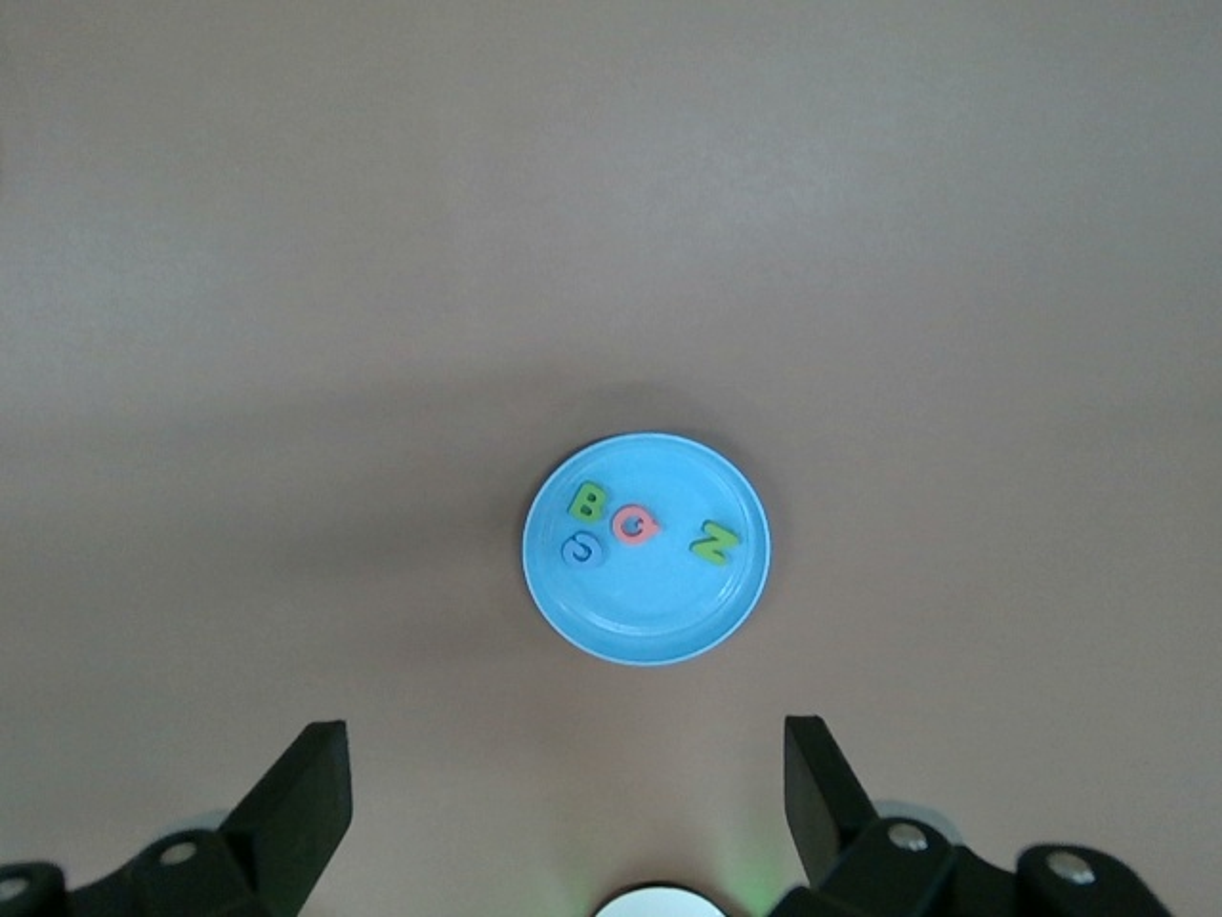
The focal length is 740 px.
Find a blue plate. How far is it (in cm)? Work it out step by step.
Position in the image: (650, 619)
Opposite edges: (522, 549), (770, 549)
Apparent span = 770 − 522 = 248 px
Real span ≈ 19.8 cm
Distance = focal length × real span / apparent span = 740 × 19.8 / 248 = 59.1 cm
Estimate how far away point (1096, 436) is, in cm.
58.7
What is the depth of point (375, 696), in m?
0.649
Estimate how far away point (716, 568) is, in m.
0.611
